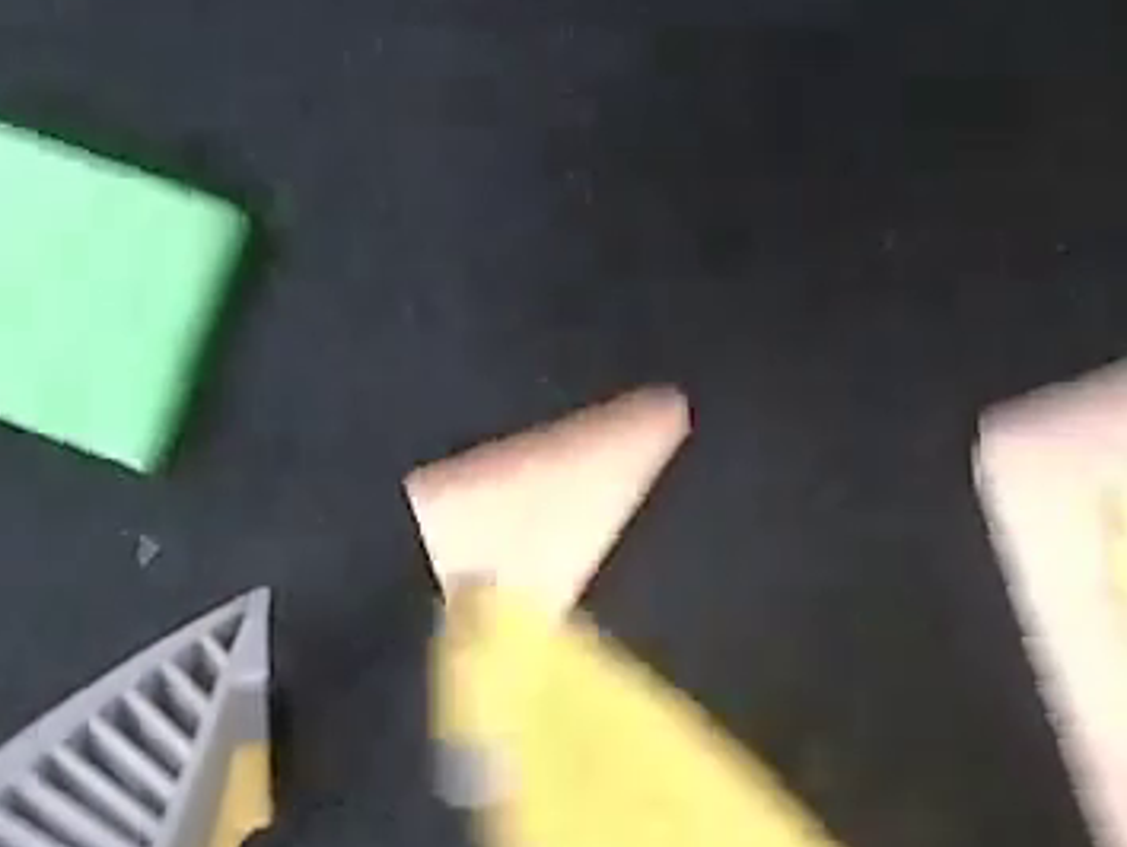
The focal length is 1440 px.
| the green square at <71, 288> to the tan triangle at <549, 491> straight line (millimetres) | 62 |
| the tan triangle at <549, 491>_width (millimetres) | 20 |
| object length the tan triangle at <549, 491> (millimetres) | 29 |
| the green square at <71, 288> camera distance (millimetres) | 170 |
